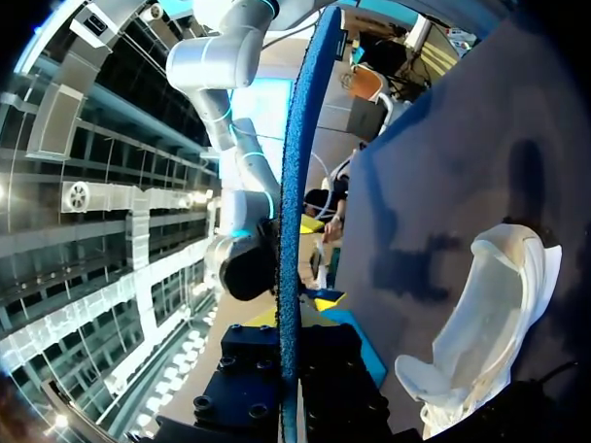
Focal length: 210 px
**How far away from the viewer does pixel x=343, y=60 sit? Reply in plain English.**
Pixel x=343, y=60 lies at roughly 75.8 inches from the camera.

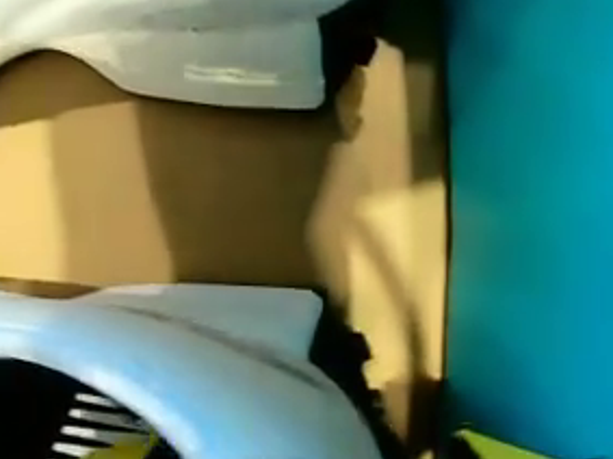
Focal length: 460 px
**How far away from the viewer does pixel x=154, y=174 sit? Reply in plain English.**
Pixel x=154, y=174 lies at roughly 6.1 inches from the camera.

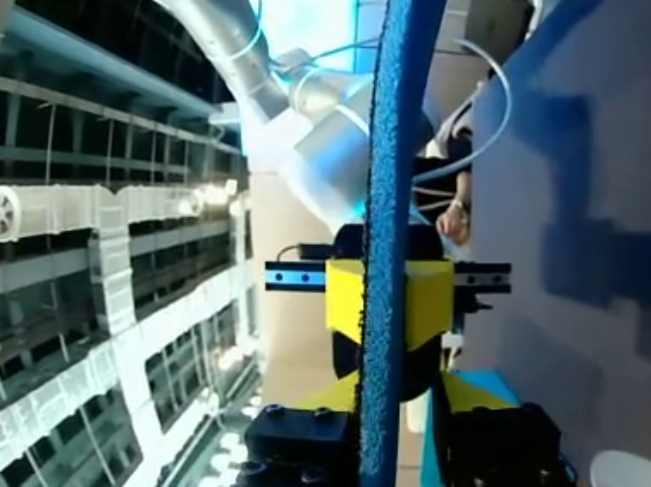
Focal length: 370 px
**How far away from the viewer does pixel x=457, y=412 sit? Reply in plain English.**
Pixel x=457, y=412 lies at roughly 3.2 inches from the camera.

